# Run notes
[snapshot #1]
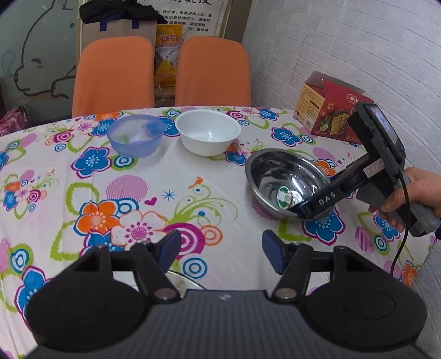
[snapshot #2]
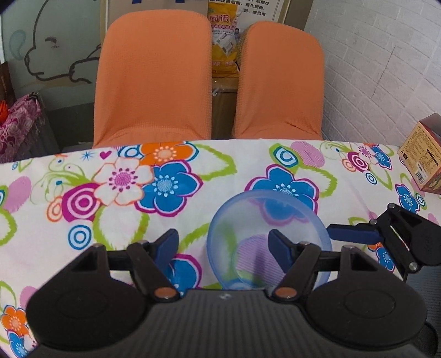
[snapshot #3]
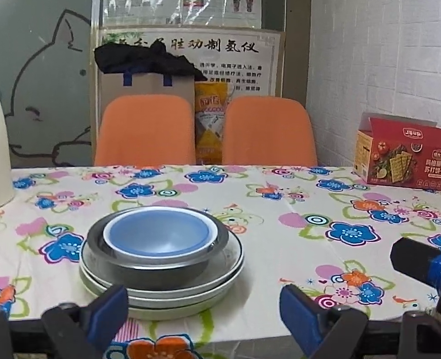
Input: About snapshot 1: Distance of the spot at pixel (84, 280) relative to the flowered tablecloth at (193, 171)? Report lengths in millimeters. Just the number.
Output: 275
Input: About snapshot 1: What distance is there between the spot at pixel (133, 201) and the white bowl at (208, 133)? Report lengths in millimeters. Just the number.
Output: 207
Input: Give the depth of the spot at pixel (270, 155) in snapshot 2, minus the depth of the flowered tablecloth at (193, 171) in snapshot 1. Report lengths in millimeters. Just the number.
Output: -53
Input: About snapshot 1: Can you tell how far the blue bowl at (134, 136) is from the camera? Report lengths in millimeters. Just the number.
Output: 350
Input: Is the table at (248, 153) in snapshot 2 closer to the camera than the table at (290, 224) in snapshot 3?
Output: Yep.
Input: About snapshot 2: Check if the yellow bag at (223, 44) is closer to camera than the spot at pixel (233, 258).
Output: Nope.
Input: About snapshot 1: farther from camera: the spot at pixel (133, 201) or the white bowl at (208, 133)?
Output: white bowl at (208, 133)
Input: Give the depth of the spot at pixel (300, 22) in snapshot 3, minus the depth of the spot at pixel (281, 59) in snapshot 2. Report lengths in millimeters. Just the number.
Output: 999
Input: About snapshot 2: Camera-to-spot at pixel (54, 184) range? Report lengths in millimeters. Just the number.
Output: 178
